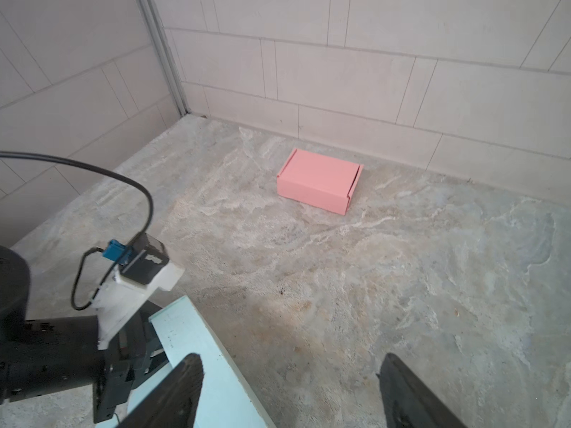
1. Relative to point <486, 321>, how far back does point <2, 167> sit, in cm? No need to be exact. Answer in JSON.
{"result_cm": 14}
2. What's the depth to point <369, 39>, in cm? No need to be exact. Answer in JSON.
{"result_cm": 48}
3. Could you estimate how far point <52, 169> is from the camera, in cm? No need to be exact. Answer in JSON.
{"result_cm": 56}
4. Is it point <256, 241> or point <167, 143> that's closer to the camera? Answer in JSON.
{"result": "point <256, 241>"}
5. How far does point <519, 260> lie from the point of view of this shot, in cm? No need to be exact. Answer in JSON.
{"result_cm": 40}
